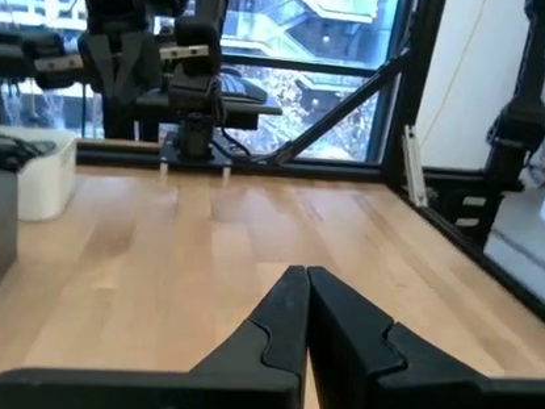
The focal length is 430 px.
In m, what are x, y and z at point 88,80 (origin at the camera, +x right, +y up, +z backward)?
(-0.190, 0.127, -0.431)

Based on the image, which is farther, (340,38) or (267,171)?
(340,38)

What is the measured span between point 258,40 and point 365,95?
9.952ft

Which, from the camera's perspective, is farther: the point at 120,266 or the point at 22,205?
the point at 22,205

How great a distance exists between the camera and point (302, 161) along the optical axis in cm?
80.5

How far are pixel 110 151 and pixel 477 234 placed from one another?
723mm

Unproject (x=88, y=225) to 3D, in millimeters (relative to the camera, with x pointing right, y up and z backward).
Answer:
(-223, -25, -505)

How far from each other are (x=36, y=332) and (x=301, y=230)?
1.108ft

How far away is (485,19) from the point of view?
107.48 inches

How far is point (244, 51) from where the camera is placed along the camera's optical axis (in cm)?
353.4

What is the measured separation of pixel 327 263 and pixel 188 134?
0.362m

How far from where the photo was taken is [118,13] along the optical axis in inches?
15.80

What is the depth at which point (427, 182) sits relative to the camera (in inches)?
32.63

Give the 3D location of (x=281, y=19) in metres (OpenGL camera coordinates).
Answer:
(0.072, 1.511, -3.489)

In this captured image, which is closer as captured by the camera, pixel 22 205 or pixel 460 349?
pixel 460 349

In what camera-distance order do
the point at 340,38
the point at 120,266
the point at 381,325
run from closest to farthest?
1. the point at 381,325
2. the point at 120,266
3. the point at 340,38

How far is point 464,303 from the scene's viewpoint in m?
0.450

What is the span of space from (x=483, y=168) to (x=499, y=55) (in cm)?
240.5

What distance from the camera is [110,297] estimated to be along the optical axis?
14.99 inches

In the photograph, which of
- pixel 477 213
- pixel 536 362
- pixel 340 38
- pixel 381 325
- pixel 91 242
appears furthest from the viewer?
pixel 340 38

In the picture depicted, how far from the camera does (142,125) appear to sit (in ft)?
3.310

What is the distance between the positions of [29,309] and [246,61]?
343.1 cm

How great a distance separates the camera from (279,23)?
3.501 meters
